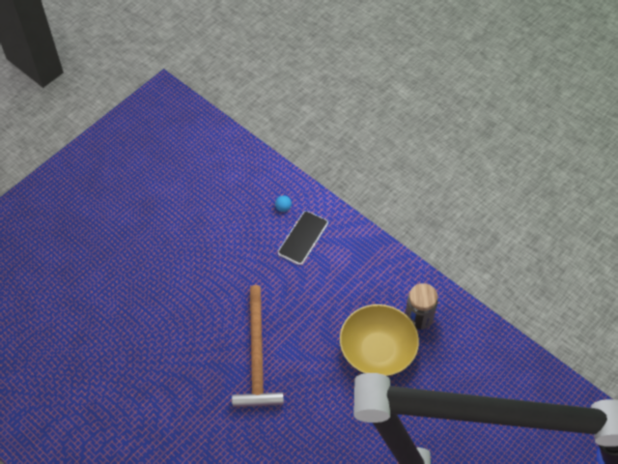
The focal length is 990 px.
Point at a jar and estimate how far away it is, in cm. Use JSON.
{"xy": [422, 305], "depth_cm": 217.3}
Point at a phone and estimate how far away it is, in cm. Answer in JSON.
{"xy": [302, 238], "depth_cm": 237.8}
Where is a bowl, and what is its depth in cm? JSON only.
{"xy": [379, 339], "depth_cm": 224.2}
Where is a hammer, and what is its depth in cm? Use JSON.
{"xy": [257, 361], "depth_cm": 219.0}
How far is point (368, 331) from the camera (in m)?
2.25
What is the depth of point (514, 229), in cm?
339.0
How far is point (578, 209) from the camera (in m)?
3.43
